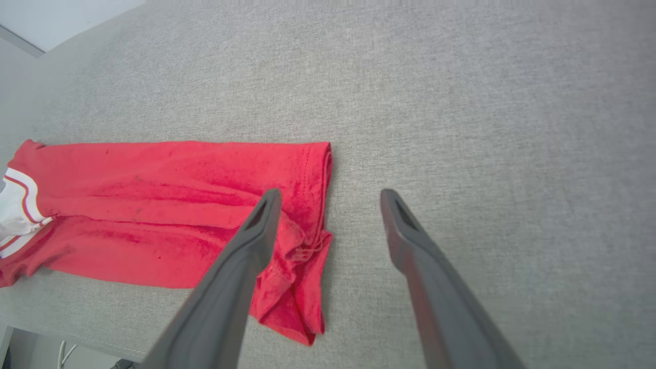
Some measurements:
**With the spot at <229, 175> as zero, what's the depth of the spot at <94, 81>?**
The extra depth of the spot at <94, 81> over the spot at <229, 175> is 139 millimetres.

**So how far away from us is the spot at <398, 253> in this picture?**
The camera sees the spot at <398, 253> at a depth of 86 millimetres.

**Give me the range from the camera to the spot at <376, 305>.**
The camera is separated from the spot at <376, 305> by 162 millimetres.

**how much farther is the spot at <129, 225> compared to the spot at <550, 133>**
The range offset of the spot at <129, 225> beyond the spot at <550, 133> is 55 millimetres.

**Depth reading at the spot at <187, 30>?**
The spot at <187, 30> has a depth from the camera of 307 millimetres.

